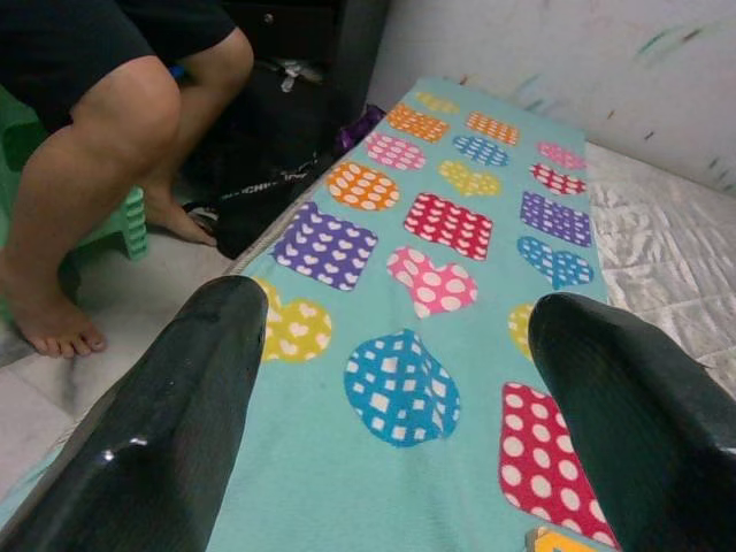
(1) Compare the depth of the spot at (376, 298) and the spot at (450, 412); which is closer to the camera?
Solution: spot at (450, 412)
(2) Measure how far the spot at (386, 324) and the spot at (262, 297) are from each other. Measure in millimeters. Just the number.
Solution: 437
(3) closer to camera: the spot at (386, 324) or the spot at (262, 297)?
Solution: spot at (262, 297)
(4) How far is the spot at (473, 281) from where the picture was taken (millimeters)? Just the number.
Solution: 644
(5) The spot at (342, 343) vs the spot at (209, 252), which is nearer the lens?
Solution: spot at (342, 343)
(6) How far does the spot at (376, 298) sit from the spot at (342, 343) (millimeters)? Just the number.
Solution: 92
